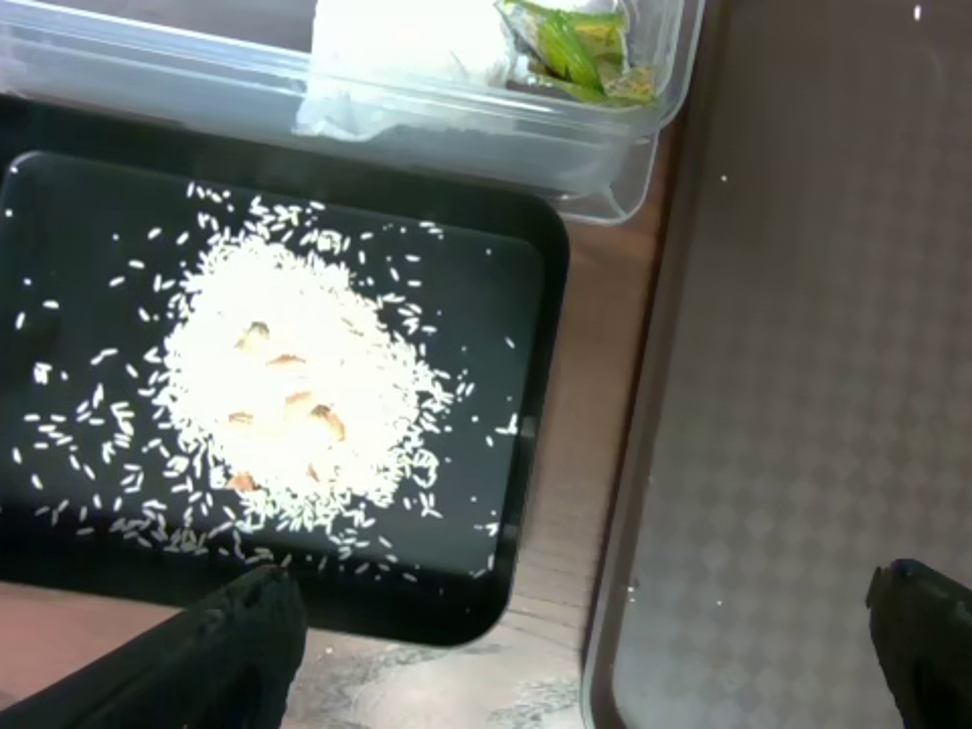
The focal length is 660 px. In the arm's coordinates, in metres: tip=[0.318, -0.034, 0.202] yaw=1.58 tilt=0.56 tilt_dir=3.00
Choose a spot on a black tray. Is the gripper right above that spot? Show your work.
Black tray: at (476, 264)
Going straight down, the gripper lands at: (537, 482)
Error right in the picture ≈ -0.030 m
Error up in the picture ≈ 0.101 m
Picture right, in the arm's axes = (cos(yaw), sin(yaw)) = (cos(1.58), sin(1.58)) = (-0.009, 1.000)
Picture up, in the arm's axes = (-sin(yaw), cos(yaw)) = (-1.000, -0.009)
Move = error right × picture right + error up × picture up = -0.030 × (-0.009, 1.000) + 0.101 × (-1.000, -0.009) = (-0.101, -0.031) m
New position = tip + move = (0.318, -0.034) + (-0.101, -0.031) = (0.217, -0.065) m
Distance to move = √((-0.101)² + (-0.031)²) = 0.106 m
Lined up (within 0.02 m)? 0.106 ≥ 0.02, so no
